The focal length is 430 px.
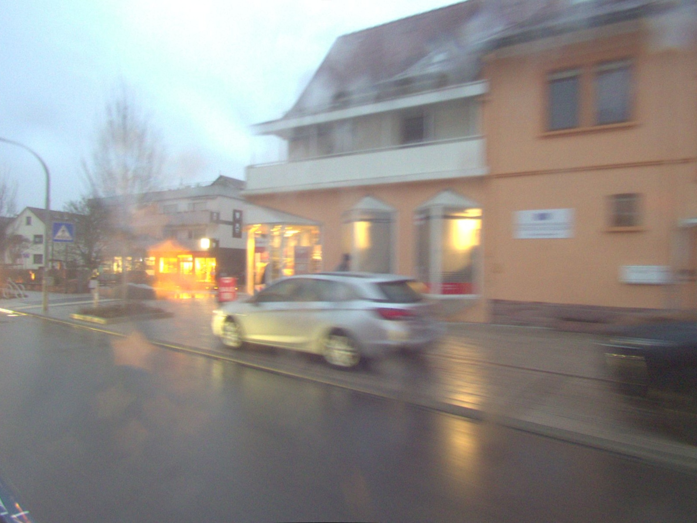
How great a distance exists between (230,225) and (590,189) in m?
40.0

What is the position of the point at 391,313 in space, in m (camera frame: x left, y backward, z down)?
(-0.61, -6.23, 0.71)

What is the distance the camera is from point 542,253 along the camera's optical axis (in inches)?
435

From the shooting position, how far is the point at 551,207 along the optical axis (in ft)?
35.9

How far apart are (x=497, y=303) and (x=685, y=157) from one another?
505 cm

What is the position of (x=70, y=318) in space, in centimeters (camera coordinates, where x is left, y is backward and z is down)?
(849, -1288, 170)

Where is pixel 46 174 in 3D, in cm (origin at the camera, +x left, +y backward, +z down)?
(1107, -1544, -310)

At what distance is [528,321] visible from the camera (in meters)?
11.1

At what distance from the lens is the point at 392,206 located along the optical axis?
41.9ft

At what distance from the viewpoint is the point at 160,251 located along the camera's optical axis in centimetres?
4698

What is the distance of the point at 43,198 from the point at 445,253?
14491mm

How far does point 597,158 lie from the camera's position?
1052 centimetres

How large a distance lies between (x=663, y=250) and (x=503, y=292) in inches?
136

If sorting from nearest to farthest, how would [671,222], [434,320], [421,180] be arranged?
[434,320] → [671,222] → [421,180]

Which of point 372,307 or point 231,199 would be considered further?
point 231,199

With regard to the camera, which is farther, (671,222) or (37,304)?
(37,304)

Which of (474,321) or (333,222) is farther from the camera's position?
(333,222)

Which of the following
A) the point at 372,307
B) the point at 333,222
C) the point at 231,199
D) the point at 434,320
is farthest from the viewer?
the point at 231,199

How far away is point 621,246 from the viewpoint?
405 inches

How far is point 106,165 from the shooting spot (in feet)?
41.8

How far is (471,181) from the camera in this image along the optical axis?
467 inches

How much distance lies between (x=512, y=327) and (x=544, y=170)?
12.8 ft

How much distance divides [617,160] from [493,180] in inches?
107
